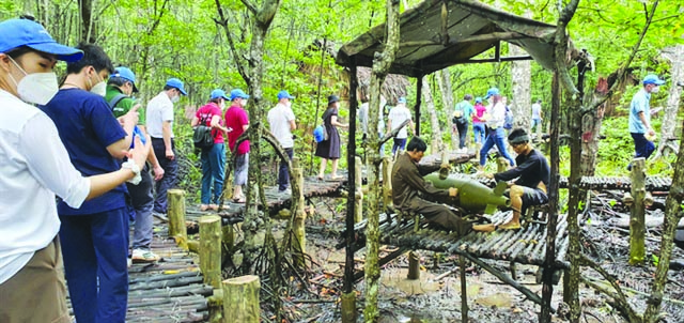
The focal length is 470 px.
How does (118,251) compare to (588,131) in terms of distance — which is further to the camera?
(588,131)

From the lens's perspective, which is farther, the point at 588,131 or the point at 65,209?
the point at 588,131

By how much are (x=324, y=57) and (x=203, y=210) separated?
689 centimetres

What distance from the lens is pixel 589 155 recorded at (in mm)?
11578

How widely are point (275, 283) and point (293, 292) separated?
1608 mm

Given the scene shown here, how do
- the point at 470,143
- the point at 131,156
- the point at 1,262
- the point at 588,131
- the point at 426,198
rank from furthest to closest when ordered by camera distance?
1. the point at 470,143
2. the point at 588,131
3. the point at 426,198
4. the point at 131,156
5. the point at 1,262

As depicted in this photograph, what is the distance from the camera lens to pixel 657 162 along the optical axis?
481 inches

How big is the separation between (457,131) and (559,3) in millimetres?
11828

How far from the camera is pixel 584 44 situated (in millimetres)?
17172

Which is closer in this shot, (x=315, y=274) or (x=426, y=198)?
(x=426, y=198)

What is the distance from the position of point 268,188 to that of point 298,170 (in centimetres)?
187

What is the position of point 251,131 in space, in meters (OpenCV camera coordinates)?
(-1.05, -0.36, 5.43)

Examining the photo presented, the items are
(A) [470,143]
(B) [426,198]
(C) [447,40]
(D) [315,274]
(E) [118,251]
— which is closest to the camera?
(E) [118,251]

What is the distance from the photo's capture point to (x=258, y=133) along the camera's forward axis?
17.8ft

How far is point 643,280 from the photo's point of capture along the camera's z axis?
6.85 m

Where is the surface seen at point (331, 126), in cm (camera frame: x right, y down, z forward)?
(-20, -67, 902)

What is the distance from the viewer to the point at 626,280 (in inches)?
270

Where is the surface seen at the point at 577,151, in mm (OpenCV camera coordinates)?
(1678, -72, 3314)

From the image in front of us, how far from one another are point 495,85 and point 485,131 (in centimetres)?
1151

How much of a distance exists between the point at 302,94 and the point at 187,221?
327 inches

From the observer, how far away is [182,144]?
13.7m

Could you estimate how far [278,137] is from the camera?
8.20 m

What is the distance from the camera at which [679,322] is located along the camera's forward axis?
5641mm
